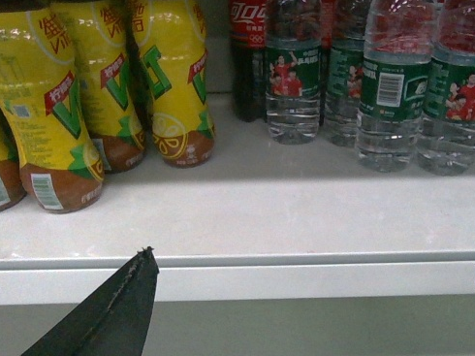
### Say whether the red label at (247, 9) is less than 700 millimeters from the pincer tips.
yes

